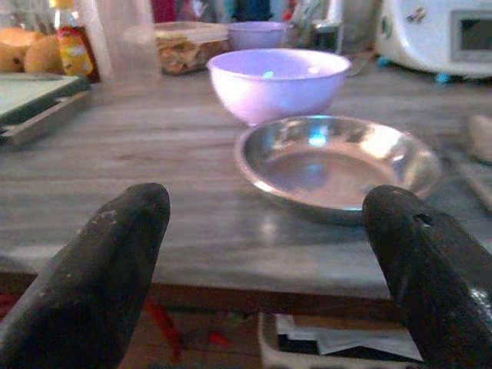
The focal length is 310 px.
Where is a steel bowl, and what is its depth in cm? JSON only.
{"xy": [317, 164], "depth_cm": 28.4}
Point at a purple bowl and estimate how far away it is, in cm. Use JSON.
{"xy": [264, 84], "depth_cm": 30.8}
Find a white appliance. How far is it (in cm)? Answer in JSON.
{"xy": [436, 36], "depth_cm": 50.6}
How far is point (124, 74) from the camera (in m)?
0.492
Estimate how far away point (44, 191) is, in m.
0.273
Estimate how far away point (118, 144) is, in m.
0.351
